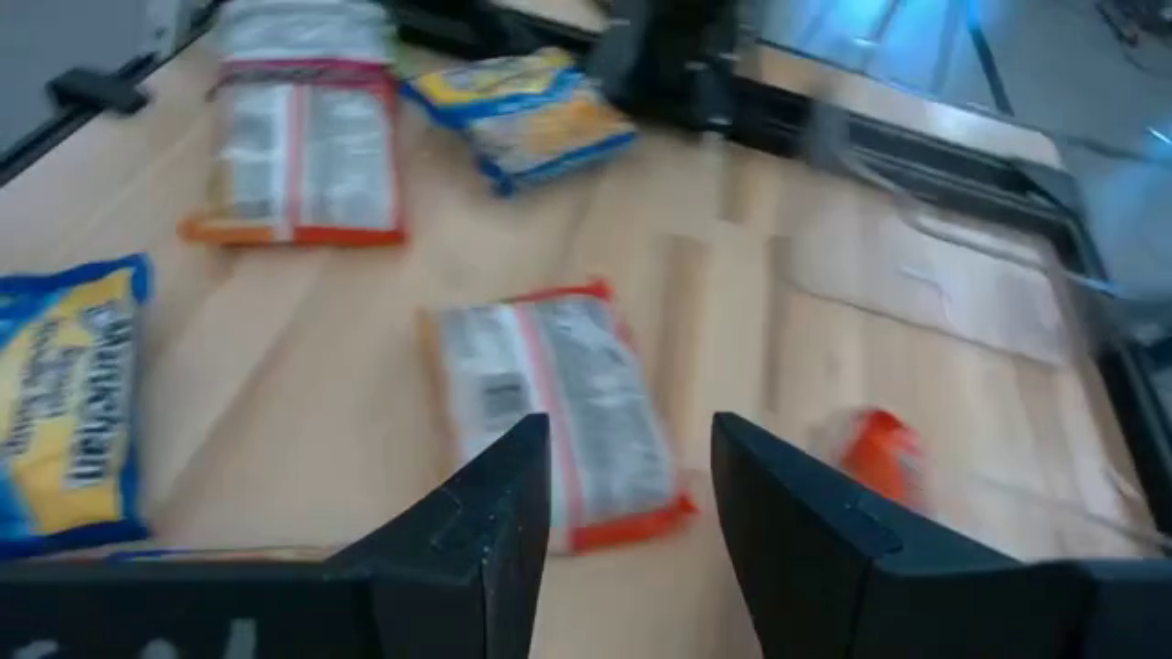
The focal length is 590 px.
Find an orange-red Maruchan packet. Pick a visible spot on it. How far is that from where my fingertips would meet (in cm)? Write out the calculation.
Where the fingertips would meet: pixel (638, 433), depth ~ 10.9 cm
Orange-red Maruchan packet: pixel (531, 354), depth ~ 30.2 cm
Ahead = object depth - fingertip depth = 30.2 - 10.9 = 19.3 cm
Right of the fingertips ~ -3.6 cm
Down from the fingertips ~ -0.8 cm
Total distance = sqrt(ahead**2 + right**2 + down**2) = sqrt(19.3**2 + (-3.6)**2 + (-0.8)**2) = 19.6 cm
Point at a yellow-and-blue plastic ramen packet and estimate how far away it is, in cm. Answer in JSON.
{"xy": [70, 310], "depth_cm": 27.5}
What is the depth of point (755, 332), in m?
0.385
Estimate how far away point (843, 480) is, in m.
0.077
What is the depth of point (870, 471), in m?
0.213
